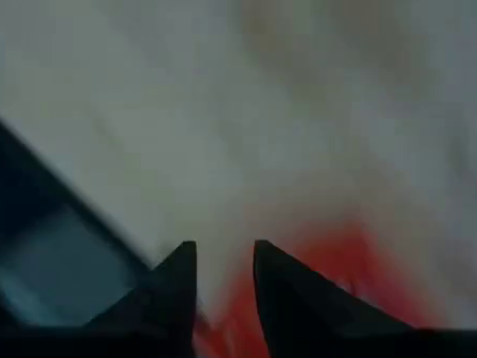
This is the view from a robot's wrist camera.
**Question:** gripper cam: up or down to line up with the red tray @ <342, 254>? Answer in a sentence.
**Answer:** In the gripper's camera frame, the direction toward the red tray @ <342, 254> is down.

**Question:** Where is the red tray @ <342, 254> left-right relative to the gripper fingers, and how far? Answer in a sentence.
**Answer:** I need to move sideways to line up with the red tray @ <342, 254>, and the move is 7.5 centimeters right.

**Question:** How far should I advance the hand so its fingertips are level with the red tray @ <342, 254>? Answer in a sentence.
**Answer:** The along-axis distance from the fingertips to the red tray @ <342, 254> works out to 7.7 centimeters.

